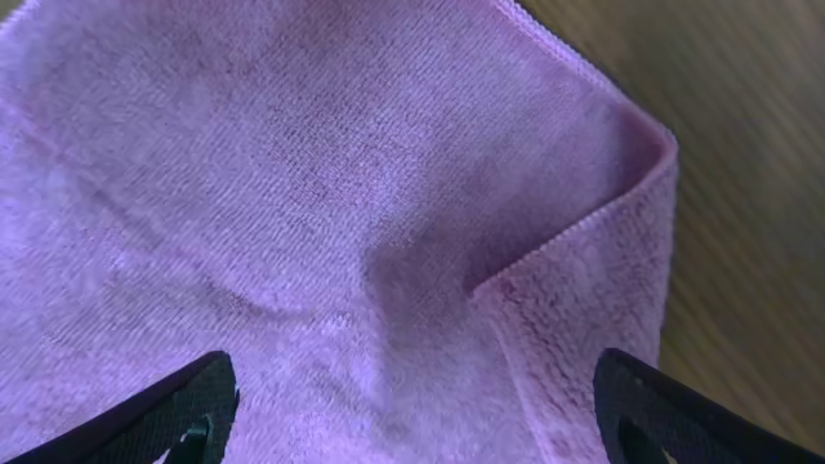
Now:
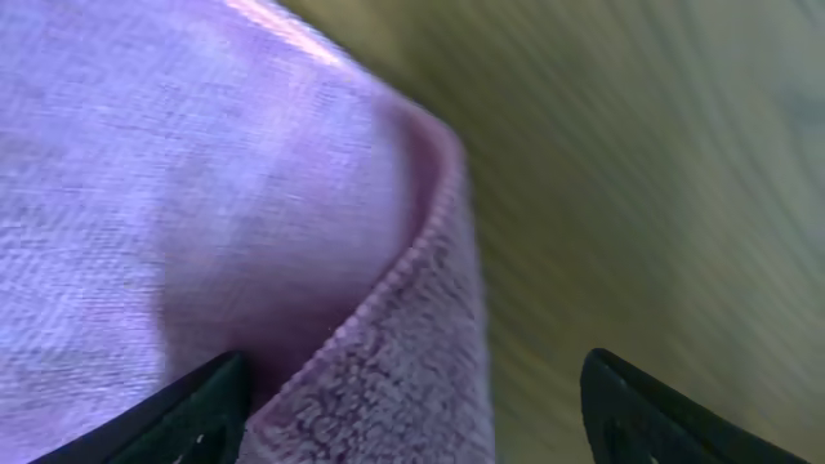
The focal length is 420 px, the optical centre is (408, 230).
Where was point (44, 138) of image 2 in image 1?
[458, 128]
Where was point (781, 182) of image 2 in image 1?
out of view
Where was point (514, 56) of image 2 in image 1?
[757, 104]
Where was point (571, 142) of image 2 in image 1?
[797, 177]
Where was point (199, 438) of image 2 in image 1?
on the gripper
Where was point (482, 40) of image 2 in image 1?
[731, 91]
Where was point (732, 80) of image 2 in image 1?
out of view
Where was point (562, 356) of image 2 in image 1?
[755, 350]
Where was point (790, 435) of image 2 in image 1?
out of view
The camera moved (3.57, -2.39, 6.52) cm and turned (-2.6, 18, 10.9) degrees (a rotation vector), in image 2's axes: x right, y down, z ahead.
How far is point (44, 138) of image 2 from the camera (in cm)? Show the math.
Same point in image 1: (458, 128)
Lens distortion: small
Corrected for the turn = (458, 128) rotated by (2.6, -18, -10.9) degrees = (302, 110)
Parallax in x = 302 − 44 = 258 px
Pixels from centre = 302 − 408 = -106 px
Depth = (focal length × move right − pixels from centre × move ahead) ÷ parallax = (420 × 3.57 − (-106) × 6.52) ÷ 258 = (1499.4 − (-691.12)) ÷ 258 = 2190.52 ÷ 258 = 8.5 cm
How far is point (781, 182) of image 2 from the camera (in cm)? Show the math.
Same point in image 1: out of view, so can't triangulate
Depth by eye ≈ 18.5 cm
